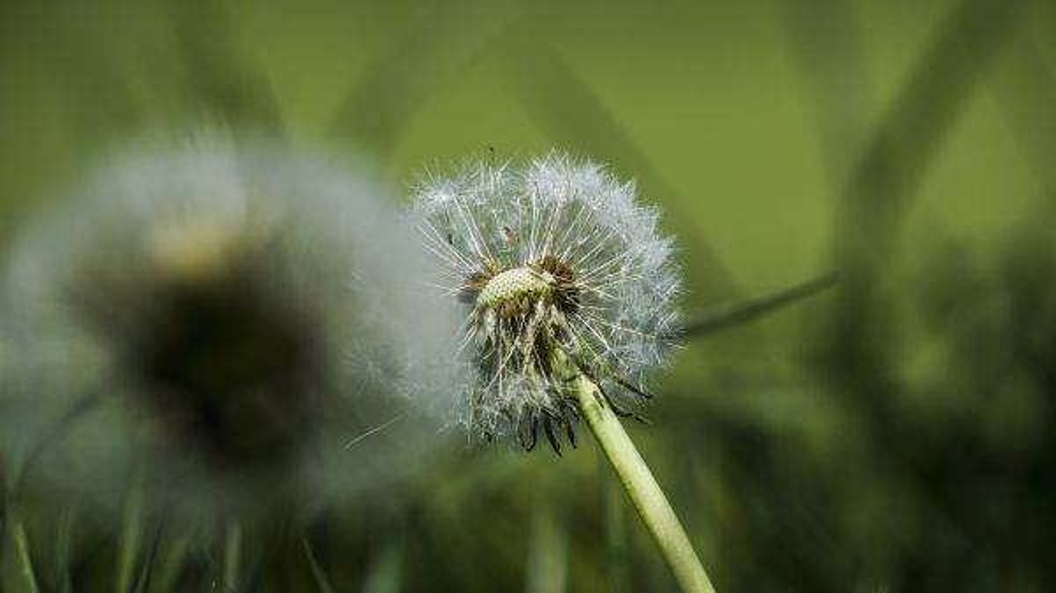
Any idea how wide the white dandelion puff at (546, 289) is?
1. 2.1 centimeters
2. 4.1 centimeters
2
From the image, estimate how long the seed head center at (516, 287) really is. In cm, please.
1.1 centimeters
